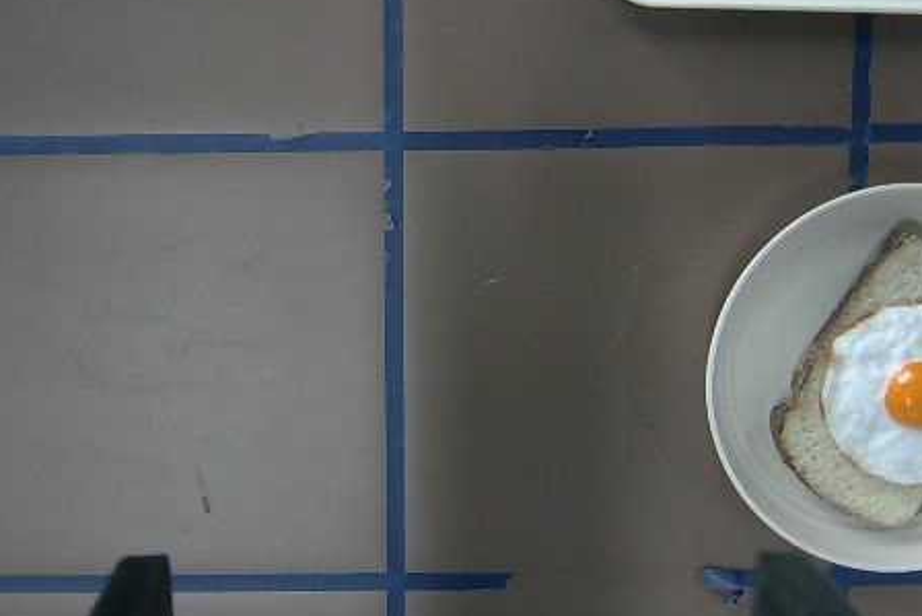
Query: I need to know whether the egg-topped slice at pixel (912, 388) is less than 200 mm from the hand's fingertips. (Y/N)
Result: N
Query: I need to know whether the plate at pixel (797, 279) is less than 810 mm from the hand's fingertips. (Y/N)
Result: Y
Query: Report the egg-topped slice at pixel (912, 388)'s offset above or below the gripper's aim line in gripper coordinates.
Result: down: 52 mm
